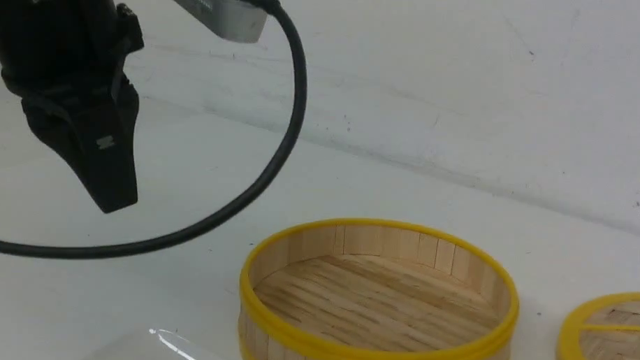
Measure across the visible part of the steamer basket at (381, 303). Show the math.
Physical size ≈ 20.0 cm
Opposite edges: (241, 298), (508, 351)
Size in the image = √((508 - 241)² + (351 - 298)²) = 272 px
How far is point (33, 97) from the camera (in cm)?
29.5
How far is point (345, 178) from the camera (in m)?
0.896
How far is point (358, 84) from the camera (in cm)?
95.7
